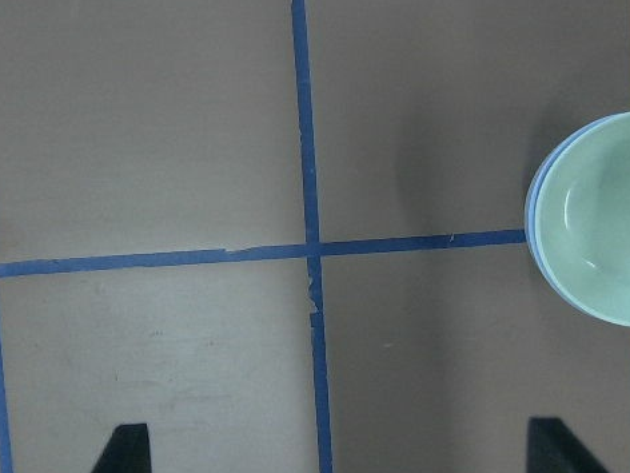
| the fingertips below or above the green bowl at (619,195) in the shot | below |
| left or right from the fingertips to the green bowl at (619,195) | right |
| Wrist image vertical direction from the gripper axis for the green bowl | up |
